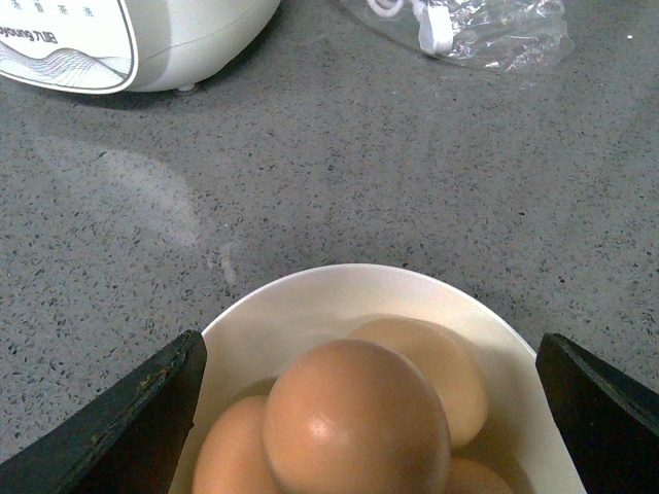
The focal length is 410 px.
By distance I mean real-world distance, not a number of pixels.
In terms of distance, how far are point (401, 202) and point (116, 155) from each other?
17.8 cm

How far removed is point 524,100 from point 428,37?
8.6cm

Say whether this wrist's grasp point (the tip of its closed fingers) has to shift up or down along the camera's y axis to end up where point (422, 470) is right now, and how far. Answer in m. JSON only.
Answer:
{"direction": "down", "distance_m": 0.020}

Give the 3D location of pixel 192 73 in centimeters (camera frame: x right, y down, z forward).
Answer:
(-9.1, -11.8, 26.9)

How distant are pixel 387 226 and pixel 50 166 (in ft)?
0.689

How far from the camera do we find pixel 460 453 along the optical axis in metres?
0.120

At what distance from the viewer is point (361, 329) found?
14.1 cm

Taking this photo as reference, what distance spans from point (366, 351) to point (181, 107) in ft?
0.846

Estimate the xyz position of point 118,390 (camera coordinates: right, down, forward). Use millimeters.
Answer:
(-40, 26, 77)

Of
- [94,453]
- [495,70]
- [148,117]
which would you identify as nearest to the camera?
[94,453]

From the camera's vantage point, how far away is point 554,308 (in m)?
0.184

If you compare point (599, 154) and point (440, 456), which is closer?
point (440, 456)

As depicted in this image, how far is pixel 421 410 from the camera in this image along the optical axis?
0.270ft

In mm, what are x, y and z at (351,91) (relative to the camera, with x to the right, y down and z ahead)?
(15, -116, 293)

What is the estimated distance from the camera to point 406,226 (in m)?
0.215

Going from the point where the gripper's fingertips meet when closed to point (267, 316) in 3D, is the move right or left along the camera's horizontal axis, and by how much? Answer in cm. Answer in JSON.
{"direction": "left", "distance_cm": 2.9}

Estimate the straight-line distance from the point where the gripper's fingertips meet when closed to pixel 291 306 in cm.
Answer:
4.5

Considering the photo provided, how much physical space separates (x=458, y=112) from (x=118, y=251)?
0.226m

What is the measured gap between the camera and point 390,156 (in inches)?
9.81

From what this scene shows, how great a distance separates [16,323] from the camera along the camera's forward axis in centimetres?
18.6

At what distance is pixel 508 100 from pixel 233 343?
25.4 centimetres

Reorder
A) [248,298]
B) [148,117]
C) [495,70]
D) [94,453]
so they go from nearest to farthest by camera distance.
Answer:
[94,453], [248,298], [148,117], [495,70]

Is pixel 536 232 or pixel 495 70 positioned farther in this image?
pixel 495 70

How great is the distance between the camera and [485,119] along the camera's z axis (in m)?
0.269

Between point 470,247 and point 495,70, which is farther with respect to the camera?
point 495,70

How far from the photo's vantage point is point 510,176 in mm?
236

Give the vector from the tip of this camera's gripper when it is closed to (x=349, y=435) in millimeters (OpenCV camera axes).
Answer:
(-4, 12, -24)
